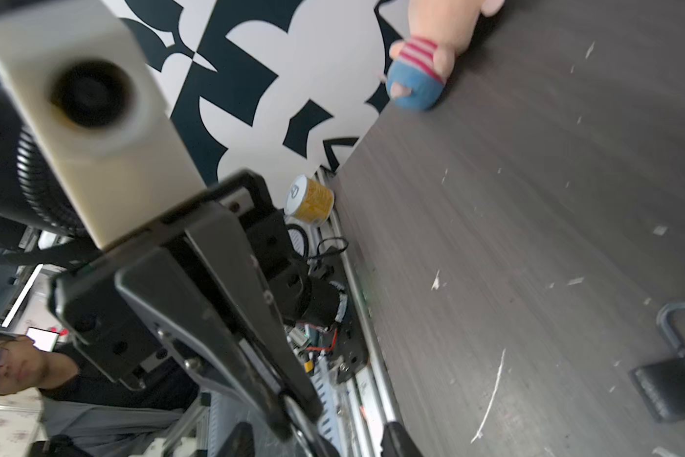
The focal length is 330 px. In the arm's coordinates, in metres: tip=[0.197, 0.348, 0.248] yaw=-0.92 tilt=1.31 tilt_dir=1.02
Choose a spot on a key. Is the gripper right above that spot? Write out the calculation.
Key: pixel (310, 441)
Going straight down, the gripper lands at: (315, 438)
Offset right in the picture: about 0.008 m
Offset up in the picture: about -0.002 m
Picture right, in the arm's axes = (cos(yaw), sin(yaw)) = (cos(-0.92), sin(-0.92)) = (0.606, -0.796)
Picture up, in the arm's axes = (-sin(yaw), cos(yaw)) = (0.796, 0.606)
Move = offset right * picture right + offset up * picture up = 0.008 * (0.606, -0.796) + (-0.002) * (0.796, 0.606) = (0.003, -0.008) m
New position = tip + move = (0.197, 0.348) + (0.003, -0.008) = (0.200, 0.340) m
Length of the move = sqrt(0.003^2 + (-0.008)^2) = 0.009 m
Lined up (within 0.02 m)? 0.009 < 0.02, so yes
